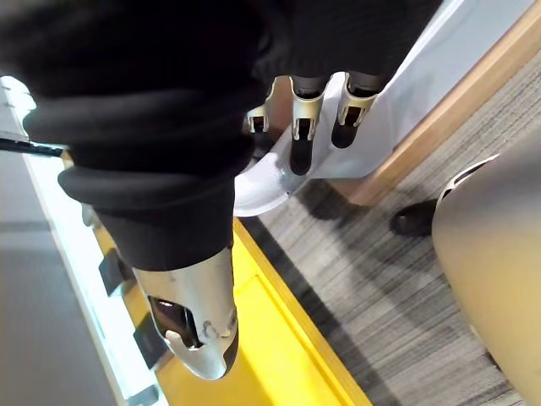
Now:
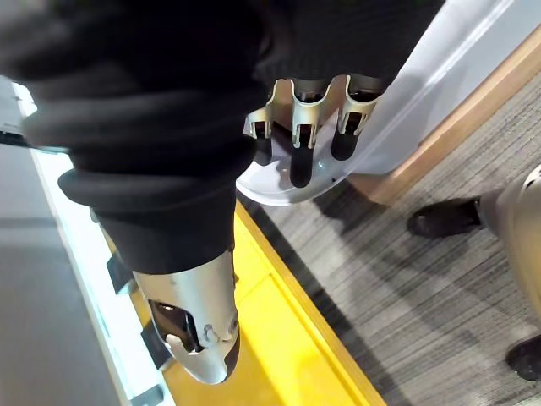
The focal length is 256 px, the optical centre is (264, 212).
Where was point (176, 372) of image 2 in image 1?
[168, 372]
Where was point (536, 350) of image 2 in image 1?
hidden
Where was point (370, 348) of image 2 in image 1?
[357, 345]
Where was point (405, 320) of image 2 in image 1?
[389, 317]
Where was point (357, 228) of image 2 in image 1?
[343, 228]
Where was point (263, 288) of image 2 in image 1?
[249, 288]
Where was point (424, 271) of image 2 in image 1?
[407, 269]
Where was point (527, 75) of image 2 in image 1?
[501, 79]
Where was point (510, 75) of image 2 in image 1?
[482, 80]
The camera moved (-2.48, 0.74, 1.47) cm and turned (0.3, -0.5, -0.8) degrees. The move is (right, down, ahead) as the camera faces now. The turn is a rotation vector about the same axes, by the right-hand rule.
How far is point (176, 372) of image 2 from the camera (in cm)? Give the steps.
Match in image 1: (168, 372)
Lens distortion: small
Corrected for the turn = (168, 372) rotated by (-0.3, 0.5, 0.8) degrees = (168, 372)
Disparity in x = 168 − 176 = -8 px, too small to triangulate
Depth by eye ≈ 61.5 cm
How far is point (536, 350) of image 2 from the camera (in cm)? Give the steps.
Match in image 1: hidden, so can't triangulate
Depth by eye ≈ 44.2 cm
